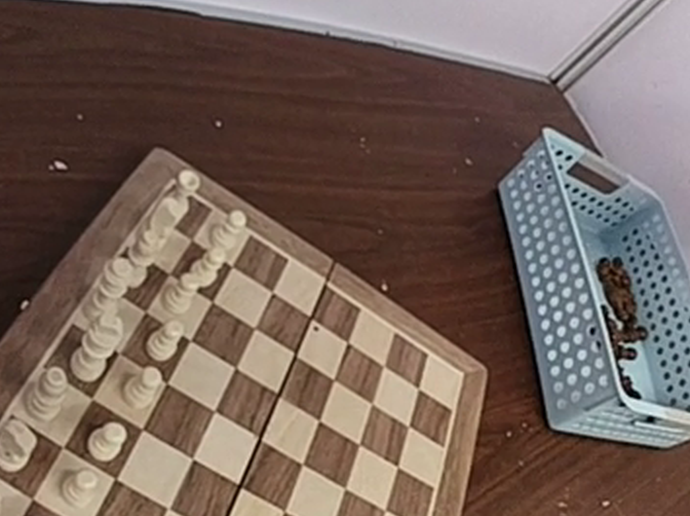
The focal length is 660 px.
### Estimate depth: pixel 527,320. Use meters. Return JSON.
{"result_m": 0.579}

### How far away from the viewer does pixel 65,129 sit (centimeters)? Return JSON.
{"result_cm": 41.3}

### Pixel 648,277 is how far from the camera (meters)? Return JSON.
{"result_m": 0.687}

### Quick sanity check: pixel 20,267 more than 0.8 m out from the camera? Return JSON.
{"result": false}

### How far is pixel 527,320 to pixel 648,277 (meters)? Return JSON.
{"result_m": 0.209}

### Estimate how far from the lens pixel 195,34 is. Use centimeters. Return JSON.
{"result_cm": 54.0}

